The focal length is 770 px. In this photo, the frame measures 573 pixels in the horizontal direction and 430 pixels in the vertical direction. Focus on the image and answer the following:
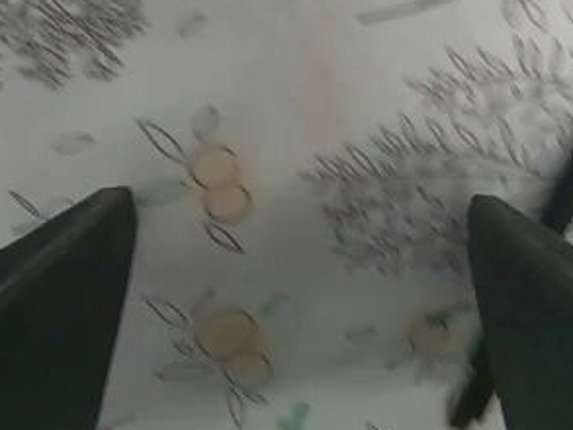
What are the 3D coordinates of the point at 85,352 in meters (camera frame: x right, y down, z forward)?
(-0.031, 0.021, 0.121)

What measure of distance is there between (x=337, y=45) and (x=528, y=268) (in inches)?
2.29

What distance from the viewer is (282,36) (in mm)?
142

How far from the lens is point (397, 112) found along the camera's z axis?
0.148 metres

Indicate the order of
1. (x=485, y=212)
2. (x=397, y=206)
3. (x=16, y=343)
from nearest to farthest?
(x=16, y=343) < (x=485, y=212) < (x=397, y=206)

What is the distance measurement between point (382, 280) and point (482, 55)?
50 millimetres

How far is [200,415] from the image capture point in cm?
17.3

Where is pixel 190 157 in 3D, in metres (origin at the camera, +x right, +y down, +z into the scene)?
(-0.019, -0.011, 0.151)

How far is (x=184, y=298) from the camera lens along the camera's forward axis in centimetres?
16.2

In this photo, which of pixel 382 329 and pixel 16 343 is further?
pixel 382 329

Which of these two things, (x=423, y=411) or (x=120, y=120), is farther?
(x=423, y=411)

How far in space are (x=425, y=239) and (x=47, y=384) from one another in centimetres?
8.2

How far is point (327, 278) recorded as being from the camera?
0.529 feet

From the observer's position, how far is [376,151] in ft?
0.496

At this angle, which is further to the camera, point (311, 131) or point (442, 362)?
point (442, 362)

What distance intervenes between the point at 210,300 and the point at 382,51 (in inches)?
2.44

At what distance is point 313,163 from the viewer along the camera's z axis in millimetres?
152

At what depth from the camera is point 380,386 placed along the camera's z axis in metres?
0.171

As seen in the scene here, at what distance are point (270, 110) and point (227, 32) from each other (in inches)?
0.68

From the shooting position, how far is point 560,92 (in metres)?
0.148

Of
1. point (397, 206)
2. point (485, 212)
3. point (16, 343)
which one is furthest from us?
point (397, 206)

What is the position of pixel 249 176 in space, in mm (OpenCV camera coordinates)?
(-7, -8, 153)
